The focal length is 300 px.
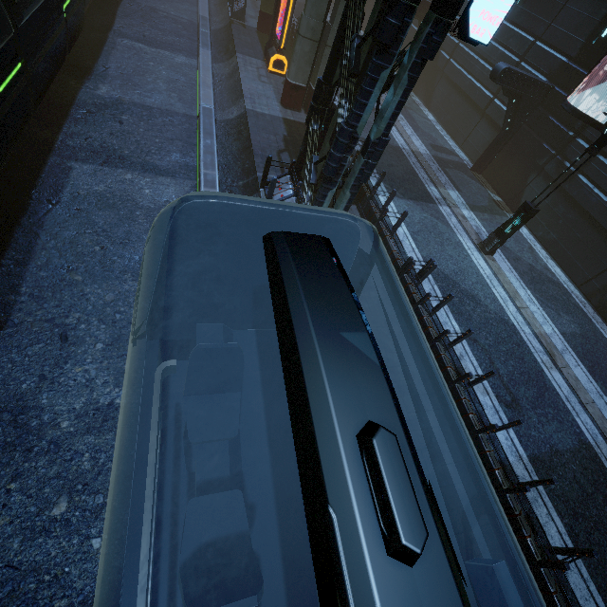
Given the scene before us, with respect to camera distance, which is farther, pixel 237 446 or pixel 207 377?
pixel 237 446

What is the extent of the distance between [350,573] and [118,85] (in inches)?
751

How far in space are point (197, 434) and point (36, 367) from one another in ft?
20.9

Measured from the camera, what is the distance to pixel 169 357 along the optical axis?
5.28 meters

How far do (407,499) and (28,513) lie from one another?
24.0ft

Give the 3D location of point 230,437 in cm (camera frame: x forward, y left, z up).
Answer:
(273, 65, -121)

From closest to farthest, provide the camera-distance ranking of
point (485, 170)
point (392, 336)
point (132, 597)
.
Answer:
point (132, 597)
point (392, 336)
point (485, 170)

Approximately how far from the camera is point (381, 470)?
1291 millimetres

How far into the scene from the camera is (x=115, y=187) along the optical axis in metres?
10.4

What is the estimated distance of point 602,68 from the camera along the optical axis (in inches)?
536

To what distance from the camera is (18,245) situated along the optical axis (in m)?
8.13

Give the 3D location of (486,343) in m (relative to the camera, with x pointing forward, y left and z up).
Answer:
(10.07, -6.06, -1.34)

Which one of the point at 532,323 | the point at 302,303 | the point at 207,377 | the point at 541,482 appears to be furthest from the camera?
the point at 532,323

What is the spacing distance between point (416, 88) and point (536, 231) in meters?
16.7

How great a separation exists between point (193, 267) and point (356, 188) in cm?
685

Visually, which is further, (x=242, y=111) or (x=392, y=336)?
(x=242, y=111)

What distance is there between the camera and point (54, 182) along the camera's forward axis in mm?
9703

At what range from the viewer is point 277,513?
9.57 ft

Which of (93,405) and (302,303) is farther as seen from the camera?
(93,405)

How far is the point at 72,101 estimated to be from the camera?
1234cm

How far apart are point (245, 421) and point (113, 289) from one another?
6.91 metres

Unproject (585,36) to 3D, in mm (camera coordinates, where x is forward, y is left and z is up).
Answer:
(14242, -13241, 12529)

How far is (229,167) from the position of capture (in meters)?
12.7
